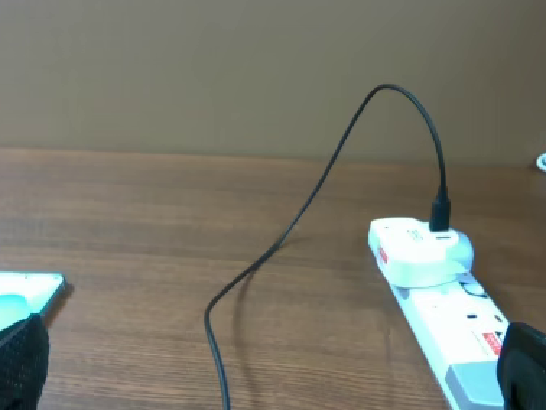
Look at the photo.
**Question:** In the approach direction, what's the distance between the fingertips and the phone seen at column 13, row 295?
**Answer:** roughly 0.223m

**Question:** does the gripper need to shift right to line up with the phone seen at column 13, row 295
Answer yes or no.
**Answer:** no

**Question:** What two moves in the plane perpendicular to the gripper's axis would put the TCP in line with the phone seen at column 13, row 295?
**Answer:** left 0.209m, then down 0.172m

